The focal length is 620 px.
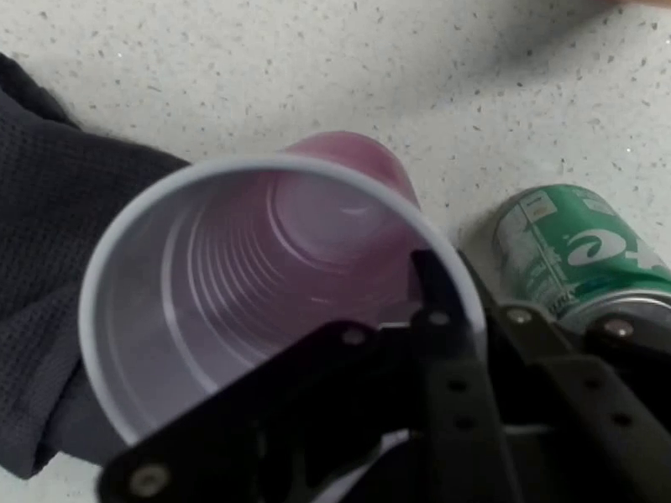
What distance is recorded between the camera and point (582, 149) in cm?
28.3

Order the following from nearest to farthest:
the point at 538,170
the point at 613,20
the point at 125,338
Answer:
the point at 125,338
the point at 613,20
the point at 538,170

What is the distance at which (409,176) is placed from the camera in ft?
0.964

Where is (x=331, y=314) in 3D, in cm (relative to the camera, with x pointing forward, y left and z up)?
(22.1, 0.2, -2.2)

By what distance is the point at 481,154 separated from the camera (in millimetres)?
287

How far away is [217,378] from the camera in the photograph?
0.191 metres

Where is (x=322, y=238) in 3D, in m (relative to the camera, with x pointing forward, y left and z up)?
(0.232, 0.005, 0.005)

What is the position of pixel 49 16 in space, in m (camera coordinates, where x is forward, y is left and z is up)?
(0.274, 0.129, 0.106)

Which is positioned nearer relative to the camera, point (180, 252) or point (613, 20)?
point (180, 252)

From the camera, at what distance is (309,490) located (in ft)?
0.367

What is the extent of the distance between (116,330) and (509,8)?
0.207 metres

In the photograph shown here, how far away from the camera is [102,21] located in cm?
27.5

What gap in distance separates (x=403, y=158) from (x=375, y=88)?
0.115ft

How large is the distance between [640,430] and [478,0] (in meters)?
0.220

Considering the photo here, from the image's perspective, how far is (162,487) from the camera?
8.5cm

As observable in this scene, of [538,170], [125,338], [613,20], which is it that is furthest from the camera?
[538,170]

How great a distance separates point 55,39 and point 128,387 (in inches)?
7.53

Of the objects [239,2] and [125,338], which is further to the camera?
[239,2]

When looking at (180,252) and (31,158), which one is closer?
(180,252)

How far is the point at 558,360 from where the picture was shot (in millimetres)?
105

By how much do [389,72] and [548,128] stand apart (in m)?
0.077

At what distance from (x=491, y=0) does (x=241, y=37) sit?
11.1 centimetres

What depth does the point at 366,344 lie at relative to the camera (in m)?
0.119
